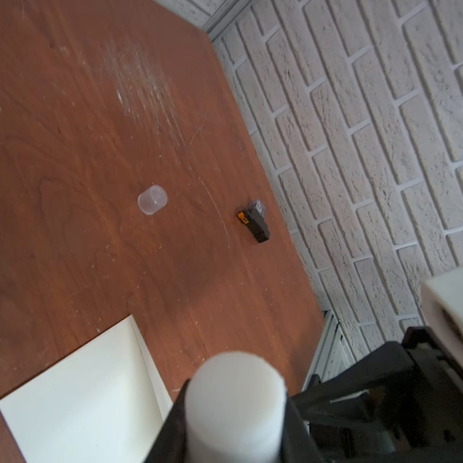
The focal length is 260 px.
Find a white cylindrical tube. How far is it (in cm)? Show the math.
Location: (235, 394)
Endpoints: (185, 407), (284, 407)
Size in the image = 284 - 185 = 99 px
True size ≈ 2.5 cm
Distance from the camera = focal length · true size / size in the image = 260 · 2.5 / 99 = 6.6 cm
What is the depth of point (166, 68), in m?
0.439
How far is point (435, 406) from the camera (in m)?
0.138
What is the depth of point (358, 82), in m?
0.531
